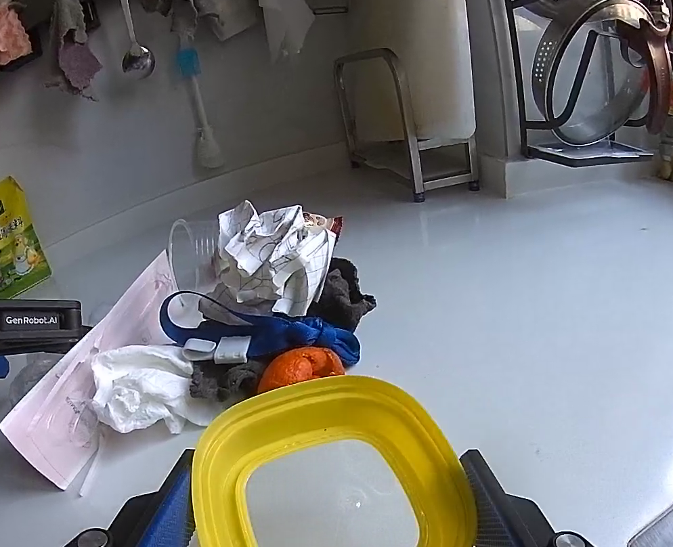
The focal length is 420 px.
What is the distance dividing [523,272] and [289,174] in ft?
1.37

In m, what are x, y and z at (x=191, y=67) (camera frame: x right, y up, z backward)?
(-0.193, 0.296, -0.504)

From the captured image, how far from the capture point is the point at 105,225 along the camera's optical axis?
557 millimetres

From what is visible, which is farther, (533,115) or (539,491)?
(533,115)

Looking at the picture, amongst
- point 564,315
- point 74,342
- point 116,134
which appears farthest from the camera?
point 116,134

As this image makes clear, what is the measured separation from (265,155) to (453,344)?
46.3 cm

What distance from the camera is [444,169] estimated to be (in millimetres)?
444

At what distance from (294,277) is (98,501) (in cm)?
15.7

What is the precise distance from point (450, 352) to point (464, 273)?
0.09 metres

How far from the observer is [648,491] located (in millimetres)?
117

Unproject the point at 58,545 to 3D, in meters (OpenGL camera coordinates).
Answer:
(-0.140, -0.126, -0.138)

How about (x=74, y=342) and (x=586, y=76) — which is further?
(x=586, y=76)

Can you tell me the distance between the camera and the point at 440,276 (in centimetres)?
29.3

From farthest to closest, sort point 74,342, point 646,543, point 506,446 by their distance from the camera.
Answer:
point 74,342
point 506,446
point 646,543

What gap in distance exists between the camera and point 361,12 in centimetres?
46.8

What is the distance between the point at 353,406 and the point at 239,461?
0.04 m

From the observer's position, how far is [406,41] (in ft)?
1.21

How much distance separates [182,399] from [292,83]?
50.0cm

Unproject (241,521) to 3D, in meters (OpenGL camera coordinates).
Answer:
(-0.026, -0.066, -0.096)

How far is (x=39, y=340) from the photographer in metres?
0.17

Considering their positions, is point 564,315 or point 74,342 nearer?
point 74,342

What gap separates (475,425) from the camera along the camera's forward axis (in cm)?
17.1

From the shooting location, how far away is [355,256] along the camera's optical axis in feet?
1.14
